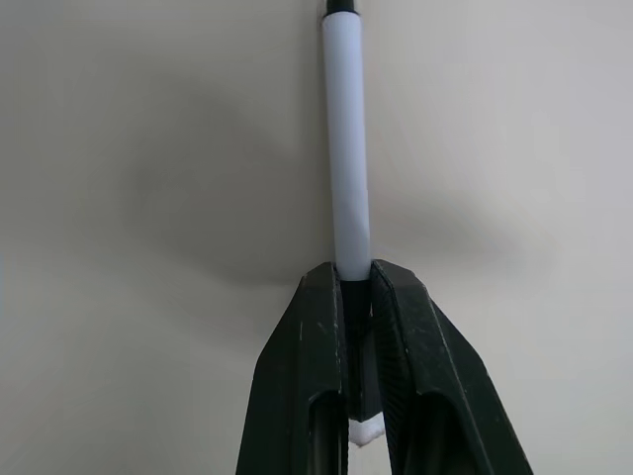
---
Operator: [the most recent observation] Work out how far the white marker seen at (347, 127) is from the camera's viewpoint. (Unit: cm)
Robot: about 9.0 cm
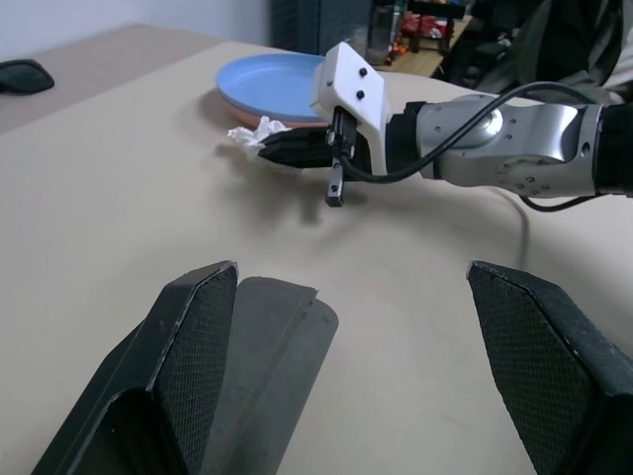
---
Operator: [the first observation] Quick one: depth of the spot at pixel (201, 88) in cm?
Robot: about 8.9 cm
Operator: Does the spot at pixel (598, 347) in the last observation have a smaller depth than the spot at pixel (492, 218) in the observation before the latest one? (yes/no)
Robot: yes
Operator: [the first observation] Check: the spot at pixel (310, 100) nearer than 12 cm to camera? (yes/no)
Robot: yes
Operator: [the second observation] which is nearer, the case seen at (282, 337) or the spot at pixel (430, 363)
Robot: the case seen at (282, 337)
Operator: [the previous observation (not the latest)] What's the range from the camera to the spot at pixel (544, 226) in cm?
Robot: about 10.7 cm
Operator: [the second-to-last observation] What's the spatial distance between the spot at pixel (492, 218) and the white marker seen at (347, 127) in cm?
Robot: about 4.7 cm
